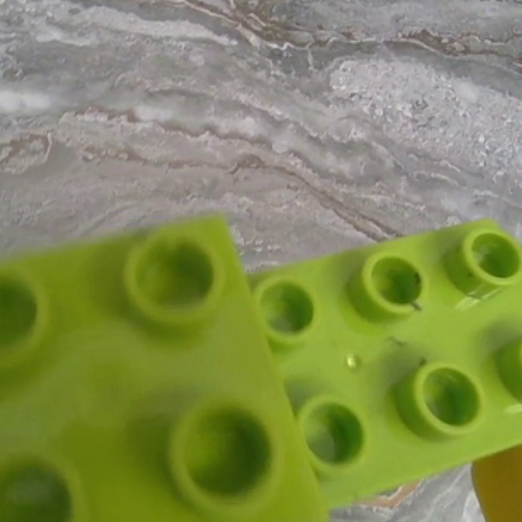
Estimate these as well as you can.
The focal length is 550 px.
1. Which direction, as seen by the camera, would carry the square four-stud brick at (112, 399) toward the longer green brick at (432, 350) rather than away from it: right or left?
Right
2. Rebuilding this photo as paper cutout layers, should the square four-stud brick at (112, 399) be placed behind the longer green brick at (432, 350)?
No
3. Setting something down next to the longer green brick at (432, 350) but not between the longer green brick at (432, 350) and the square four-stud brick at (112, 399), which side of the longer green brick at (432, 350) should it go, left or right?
Right
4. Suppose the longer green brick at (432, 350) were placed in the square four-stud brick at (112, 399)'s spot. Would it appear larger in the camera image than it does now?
Yes
